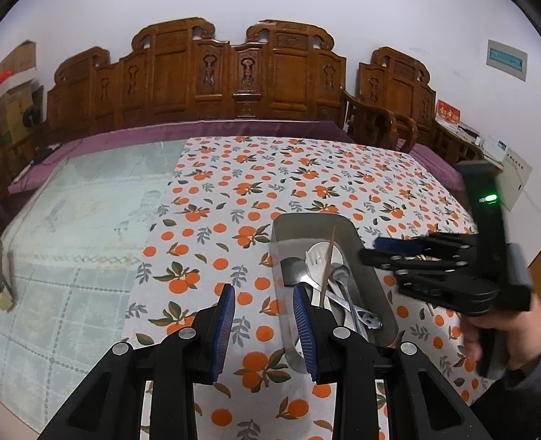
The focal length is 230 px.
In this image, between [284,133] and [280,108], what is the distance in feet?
0.929

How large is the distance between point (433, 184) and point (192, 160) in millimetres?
751

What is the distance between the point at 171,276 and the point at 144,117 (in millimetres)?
1260

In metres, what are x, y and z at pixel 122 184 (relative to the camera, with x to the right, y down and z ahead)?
(-0.355, -0.092, 0.459)

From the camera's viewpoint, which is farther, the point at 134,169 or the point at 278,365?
the point at 134,169

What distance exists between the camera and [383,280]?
314 mm

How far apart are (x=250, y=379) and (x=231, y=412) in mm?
45

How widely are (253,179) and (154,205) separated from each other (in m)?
0.220

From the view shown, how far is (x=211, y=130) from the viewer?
1.035 metres

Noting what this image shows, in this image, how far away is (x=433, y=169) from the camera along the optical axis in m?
0.941

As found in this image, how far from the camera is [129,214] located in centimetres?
38.2

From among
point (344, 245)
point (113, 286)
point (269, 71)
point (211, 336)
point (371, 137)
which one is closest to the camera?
point (211, 336)

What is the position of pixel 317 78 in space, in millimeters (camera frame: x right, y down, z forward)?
(288, -859, 1159)

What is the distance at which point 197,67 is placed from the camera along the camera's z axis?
1.049 metres

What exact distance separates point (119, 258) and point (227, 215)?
0.660ft

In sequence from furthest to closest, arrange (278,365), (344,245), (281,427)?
(344,245) > (278,365) > (281,427)

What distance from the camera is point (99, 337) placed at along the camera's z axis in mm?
203

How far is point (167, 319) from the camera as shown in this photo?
0.239m

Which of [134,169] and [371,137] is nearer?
[134,169]

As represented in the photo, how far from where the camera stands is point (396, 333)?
19.3cm

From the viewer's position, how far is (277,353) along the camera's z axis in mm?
224

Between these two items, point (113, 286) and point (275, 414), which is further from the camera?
point (113, 286)

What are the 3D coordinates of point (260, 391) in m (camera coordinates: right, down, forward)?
(-0.009, 0.179, 0.188)
